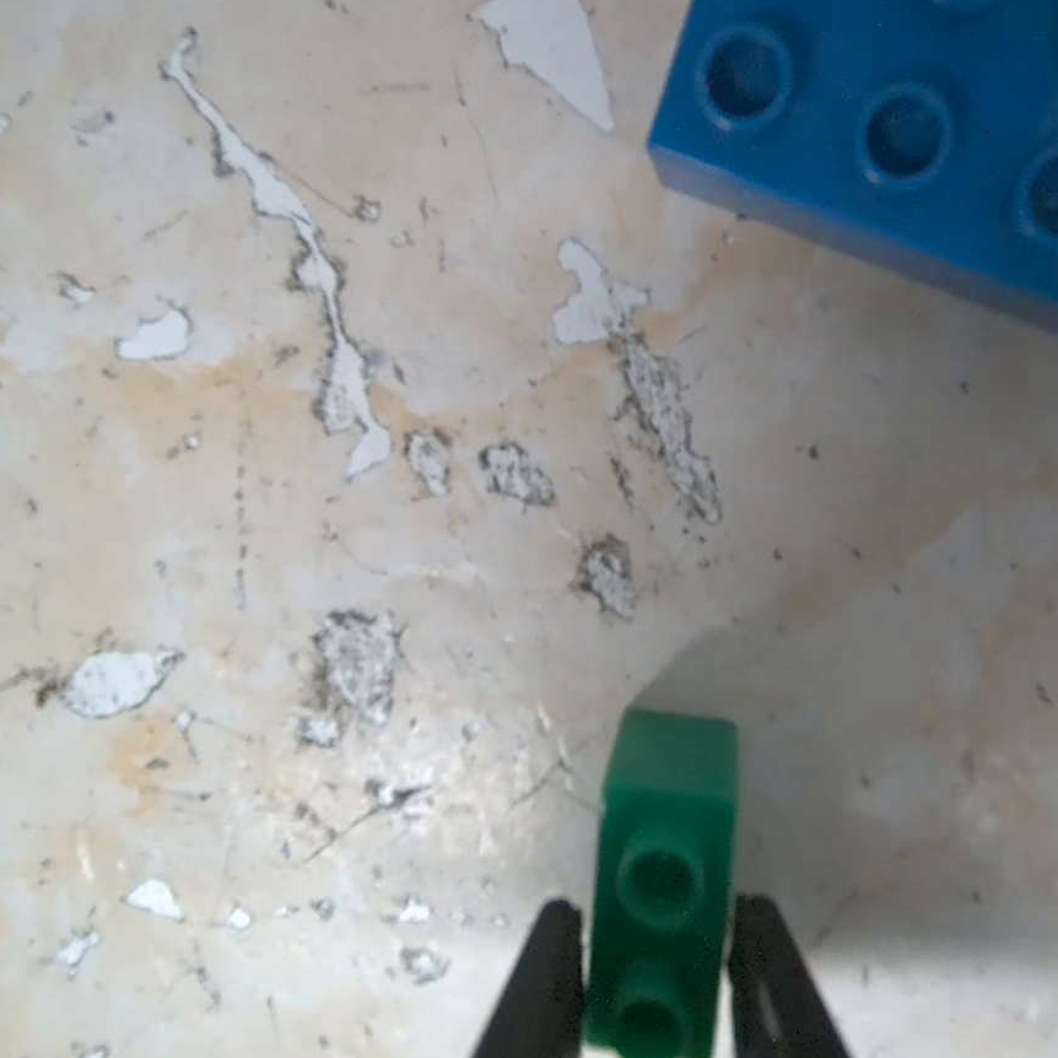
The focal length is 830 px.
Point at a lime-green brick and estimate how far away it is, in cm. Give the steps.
Position in the image: (665, 834)
Edge pixels: (595, 885), (731, 897)
Size in the image = √((731 - 595)² + (897 - 885)²) = 137 px
True size ≈ 1.4 cm
Distance from the camera = focal length · true size / size in the image = 830 · 1.4 / 137 = 8.5 cm
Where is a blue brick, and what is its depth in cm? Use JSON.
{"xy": [1034, 112], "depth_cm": 7.8}
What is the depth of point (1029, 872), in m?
0.11
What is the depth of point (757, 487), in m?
0.10
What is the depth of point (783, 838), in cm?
11.0
